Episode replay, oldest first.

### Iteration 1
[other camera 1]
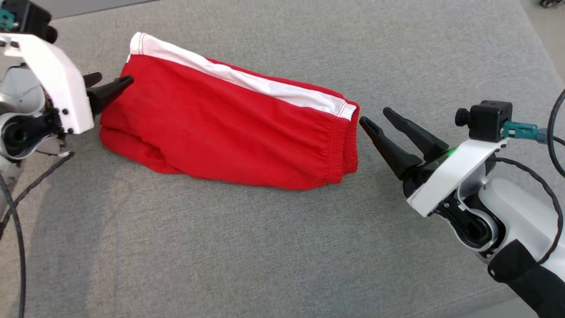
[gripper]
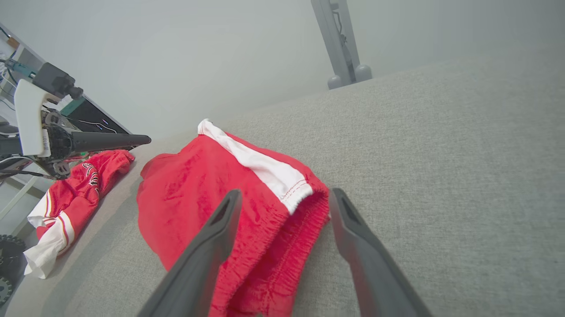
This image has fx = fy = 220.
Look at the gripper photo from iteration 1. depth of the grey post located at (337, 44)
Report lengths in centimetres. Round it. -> 52 centimeters.

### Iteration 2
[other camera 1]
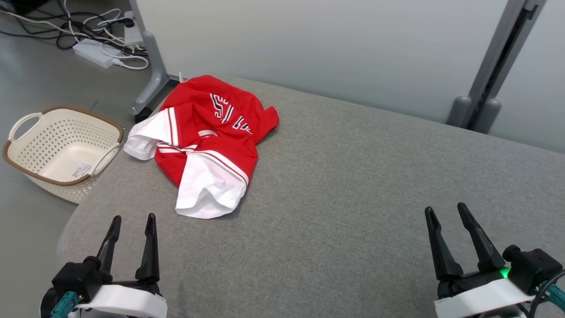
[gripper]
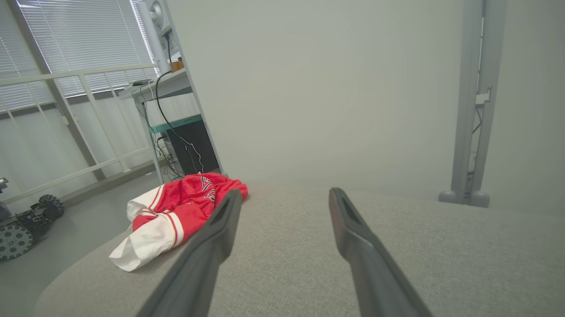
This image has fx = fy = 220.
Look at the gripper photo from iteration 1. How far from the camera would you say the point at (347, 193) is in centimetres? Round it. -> 18 centimeters.
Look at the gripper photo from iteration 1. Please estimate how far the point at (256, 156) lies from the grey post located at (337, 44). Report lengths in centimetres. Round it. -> 46 centimeters.
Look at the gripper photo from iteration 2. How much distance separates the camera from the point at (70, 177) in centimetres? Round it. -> 183 centimeters.
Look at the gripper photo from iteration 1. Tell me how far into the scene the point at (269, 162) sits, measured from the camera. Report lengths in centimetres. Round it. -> 20 centimeters.
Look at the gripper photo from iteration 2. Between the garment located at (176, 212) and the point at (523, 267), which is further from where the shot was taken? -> The garment located at (176, 212).
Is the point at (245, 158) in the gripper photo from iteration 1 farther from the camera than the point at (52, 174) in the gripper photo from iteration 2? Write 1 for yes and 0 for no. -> 0
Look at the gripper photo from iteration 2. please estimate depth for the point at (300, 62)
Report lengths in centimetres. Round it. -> 67 centimeters.
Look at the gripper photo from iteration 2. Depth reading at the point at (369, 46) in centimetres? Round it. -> 55 centimeters.
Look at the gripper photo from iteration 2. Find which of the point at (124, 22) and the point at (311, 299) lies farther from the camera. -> The point at (124, 22).
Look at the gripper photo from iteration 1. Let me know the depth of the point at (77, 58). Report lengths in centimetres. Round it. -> 73 centimeters.
